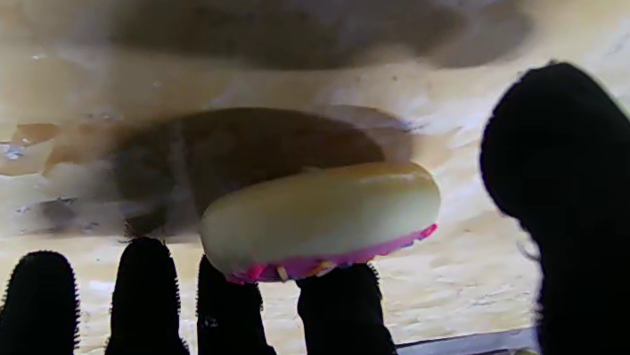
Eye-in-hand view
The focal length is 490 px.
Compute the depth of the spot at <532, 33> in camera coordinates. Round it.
11 cm
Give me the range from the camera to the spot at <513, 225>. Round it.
21 cm
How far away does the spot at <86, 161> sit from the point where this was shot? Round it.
12 cm
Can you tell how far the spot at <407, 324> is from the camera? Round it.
35 cm
